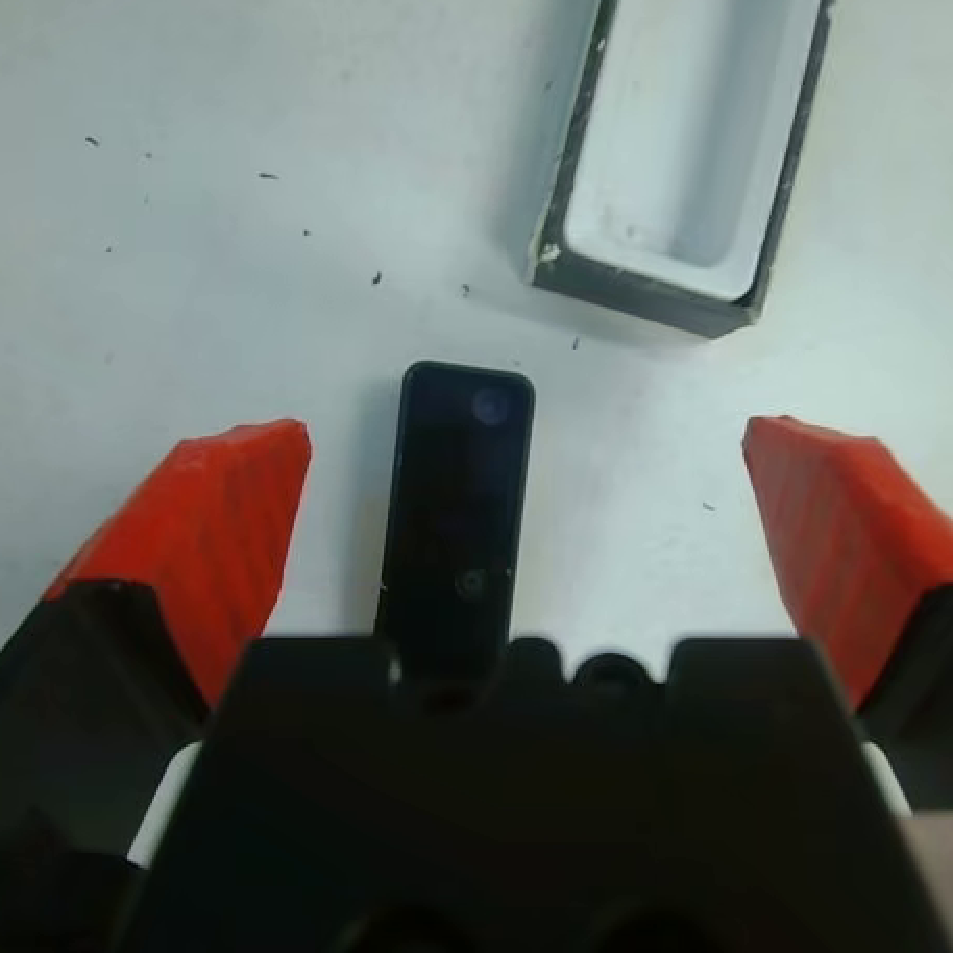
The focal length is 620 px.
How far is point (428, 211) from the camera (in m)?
0.14
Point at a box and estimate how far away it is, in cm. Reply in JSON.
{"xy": [691, 134], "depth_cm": 14.5}
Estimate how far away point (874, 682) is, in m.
0.08
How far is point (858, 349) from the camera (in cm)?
15.6
